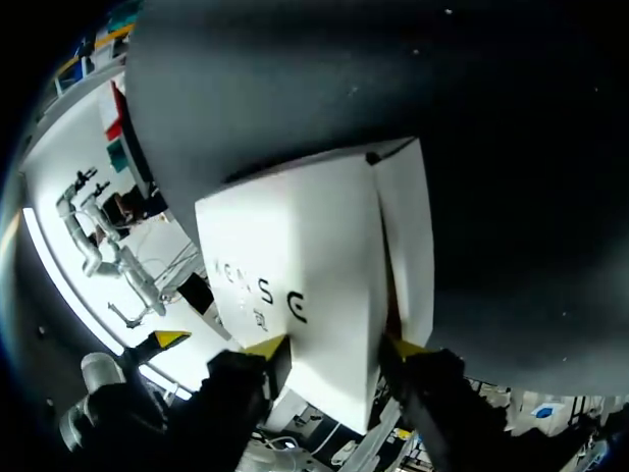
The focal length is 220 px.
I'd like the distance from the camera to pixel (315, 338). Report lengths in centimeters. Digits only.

10.2

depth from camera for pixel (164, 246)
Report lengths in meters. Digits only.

2.494

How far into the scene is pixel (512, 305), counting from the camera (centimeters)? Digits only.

7.8

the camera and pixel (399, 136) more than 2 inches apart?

yep

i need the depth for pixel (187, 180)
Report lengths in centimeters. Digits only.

29.5

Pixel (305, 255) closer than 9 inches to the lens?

yep

